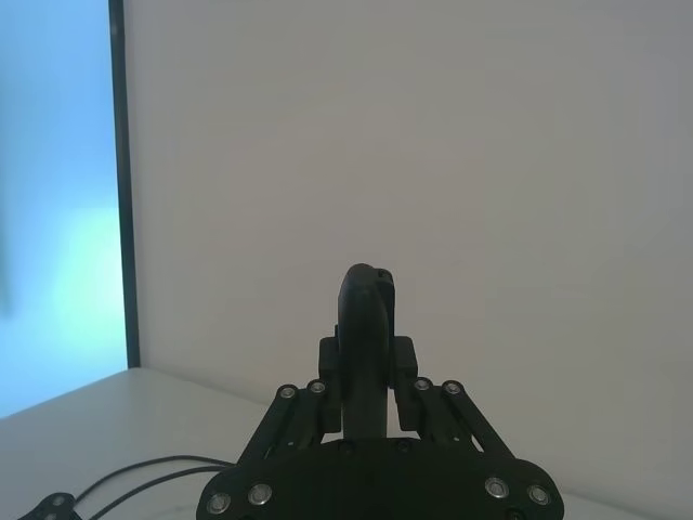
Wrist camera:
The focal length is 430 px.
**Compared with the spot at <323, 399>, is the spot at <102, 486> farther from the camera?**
yes

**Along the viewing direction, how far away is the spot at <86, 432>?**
roughly 0.562 meters

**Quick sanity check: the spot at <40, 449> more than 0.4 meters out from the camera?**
yes

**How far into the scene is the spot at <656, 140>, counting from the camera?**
roughly 0.428 meters

